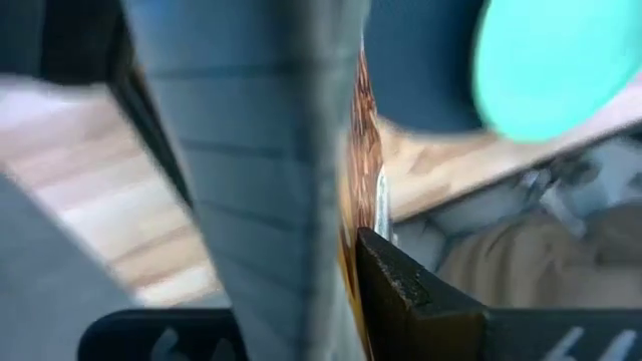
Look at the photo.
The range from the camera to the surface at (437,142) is 40.3 centimeters.
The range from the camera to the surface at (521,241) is 58.4 centimeters.
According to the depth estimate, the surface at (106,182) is 30.9 centimeters from the camera.
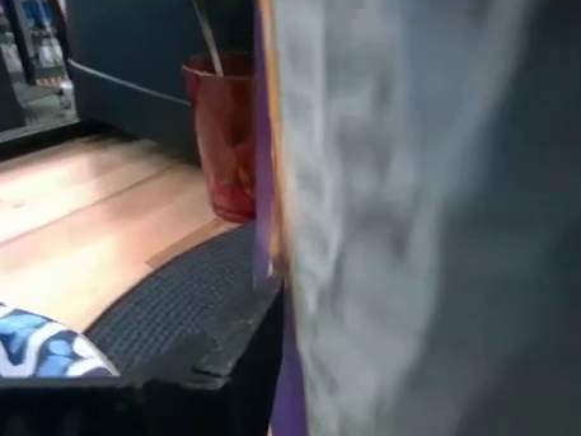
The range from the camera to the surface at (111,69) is 38.9 centimeters.
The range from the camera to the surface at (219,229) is 31.8 centimeters.
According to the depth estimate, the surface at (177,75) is 35.8 centimeters from the camera.
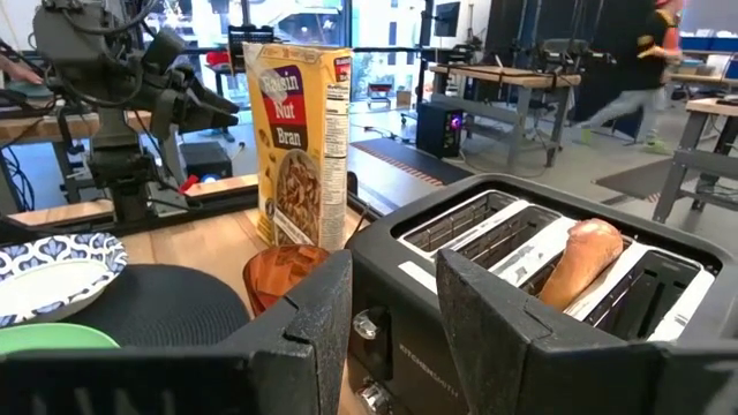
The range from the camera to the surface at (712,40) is 410.7 centimeters.
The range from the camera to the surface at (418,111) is 400.7 centimeters.
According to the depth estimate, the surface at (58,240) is 54.0 centimeters from the camera.
